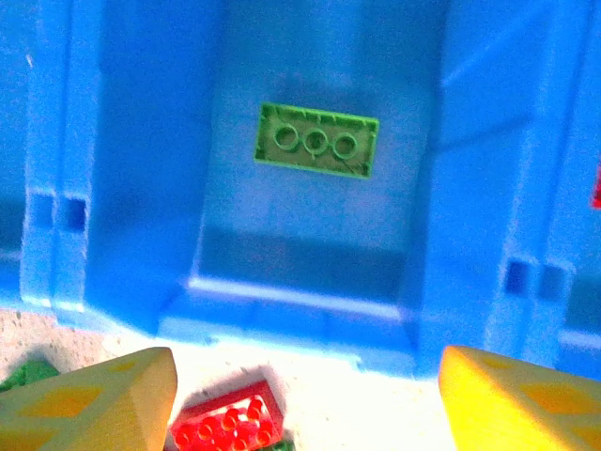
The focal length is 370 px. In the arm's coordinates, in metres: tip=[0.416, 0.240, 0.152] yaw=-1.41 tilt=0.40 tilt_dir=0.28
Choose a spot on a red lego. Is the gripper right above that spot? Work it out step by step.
Red lego: pixel (242, 420)
Where the gripper would land: (316, 272)
Error right in the image ≈ -0.046 m
Error up in the image ≈ -0.090 m
Image right, in the arm's axes = (cos(yaw), sin(yaw)) = (cos(-1.41), sin(-1.41)) = (0.160, -0.987)
Image up, in the arm's axes = (-sin(yaw), cos(yaw)) = (0.987, 0.160)
Move = error right × image right + error up × image up = -0.046 × (0.160, -0.987) + (-0.090) × (0.987, 0.160) = (-0.096, 0.031) m
Goal = tip + move = (0.416, 0.240) + (-0.096, 0.031) = (0.320, 0.271) m
Length of the move = √((-0.096)² + 0.031²) = 0.101 m
Lined up (within 0.02 m)? 0.101 ≥ 0.02, so no
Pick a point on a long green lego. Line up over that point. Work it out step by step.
Long green lego: pixel (301, 138)
Where the gripper would land: (316, 272)
Error right in the image ≈ -0.008 m
Error up in the image ≈ 0.077 m
Image right, in the arm's axes = (cos(yaw), sin(yaw)) = (cos(-1.41), sin(-1.41)) = (0.160, -0.987)
Image up, in the arm's axes = (-sin(yaw), cos(yaw)) = (0.987, 0.160)
Move = error right × image right + error up × image up = -0.008 × (0.160, -0.987) + 0.077 × (0.987, 0.160) = (0.075, 0.020) m
Goal = tip + move = (0.416, 0.240) + (0.075, 0.020) = (0.491, 0.260) m
Length of the move = √(0.075² + 0.020²) = 0.078 m
Lined up before the move (within 0.02 m)? 0.078 ≥ 0.02, so no
